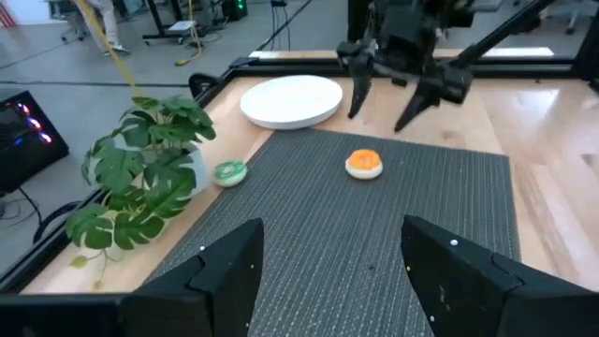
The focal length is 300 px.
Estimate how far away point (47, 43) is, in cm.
470.5
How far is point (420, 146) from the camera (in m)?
0.457
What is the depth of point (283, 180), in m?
0.429
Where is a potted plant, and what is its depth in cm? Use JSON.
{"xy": [140, 168], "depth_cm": 33.0}
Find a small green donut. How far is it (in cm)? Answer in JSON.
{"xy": [229, 172], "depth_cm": 42.8}
